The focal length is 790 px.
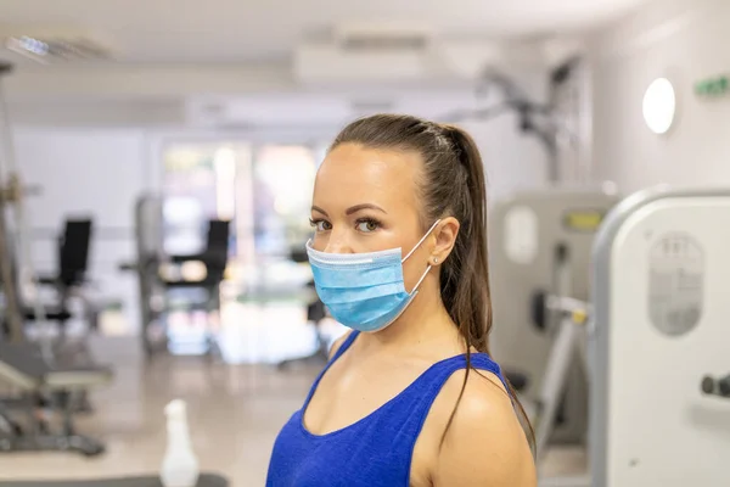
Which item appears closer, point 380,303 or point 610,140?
point 380,303

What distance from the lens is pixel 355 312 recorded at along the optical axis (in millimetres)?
1067

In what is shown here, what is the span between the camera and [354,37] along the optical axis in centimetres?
526

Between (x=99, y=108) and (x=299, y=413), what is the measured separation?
7783mm

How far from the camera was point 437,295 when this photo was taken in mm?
1071

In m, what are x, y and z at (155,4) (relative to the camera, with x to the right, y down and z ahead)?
(-1.20, -1.37, 4.54)

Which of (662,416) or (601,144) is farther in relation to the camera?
(601,144)

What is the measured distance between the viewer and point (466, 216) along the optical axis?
109 centimetres

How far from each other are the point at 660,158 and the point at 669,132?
222 millimetres

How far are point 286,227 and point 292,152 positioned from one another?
894mm

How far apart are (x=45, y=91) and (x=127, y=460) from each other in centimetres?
404

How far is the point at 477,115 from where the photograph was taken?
5590 mm

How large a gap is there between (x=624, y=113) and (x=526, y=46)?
1.32 m

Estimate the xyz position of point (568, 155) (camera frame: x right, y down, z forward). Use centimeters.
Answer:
(150, -65, 581)

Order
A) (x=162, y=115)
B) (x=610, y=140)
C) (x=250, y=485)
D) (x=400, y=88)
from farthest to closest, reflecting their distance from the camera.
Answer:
(x=162, y=115)
(x=400, y=88)
(x=610, y=140)
(x=250, y=485)

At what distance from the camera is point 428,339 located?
1036mm

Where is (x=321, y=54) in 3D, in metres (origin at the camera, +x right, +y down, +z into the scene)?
(-0.32, -1.39, 5.82)

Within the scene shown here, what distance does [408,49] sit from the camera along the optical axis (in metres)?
5.80

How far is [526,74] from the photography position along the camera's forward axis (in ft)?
19.9

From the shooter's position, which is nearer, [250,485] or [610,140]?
[250,485]

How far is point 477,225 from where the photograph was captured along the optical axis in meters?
1.11

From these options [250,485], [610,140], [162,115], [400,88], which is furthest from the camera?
[162,115]

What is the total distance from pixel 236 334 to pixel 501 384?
7.32m
